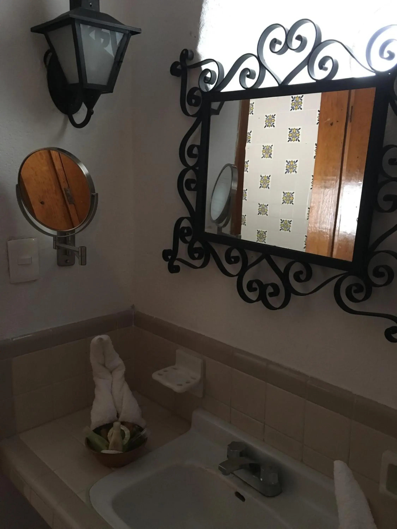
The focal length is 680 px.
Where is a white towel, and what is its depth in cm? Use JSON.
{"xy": [110, 386], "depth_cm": 174.9}
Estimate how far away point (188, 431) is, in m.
1.796
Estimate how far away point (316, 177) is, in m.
1.438
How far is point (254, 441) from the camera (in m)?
1.656
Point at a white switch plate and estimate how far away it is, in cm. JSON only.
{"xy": [23, 260], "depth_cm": 169.7}
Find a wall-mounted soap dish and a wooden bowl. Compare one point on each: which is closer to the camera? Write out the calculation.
Wall-mounted soap dish: at (182, 374), depth ≈ 179.0 cm
Wooden bowl: at (116, 457), depth ≈ 160.7 cm
Depths: 160.7 < 179.0
Closer: wooden bowl
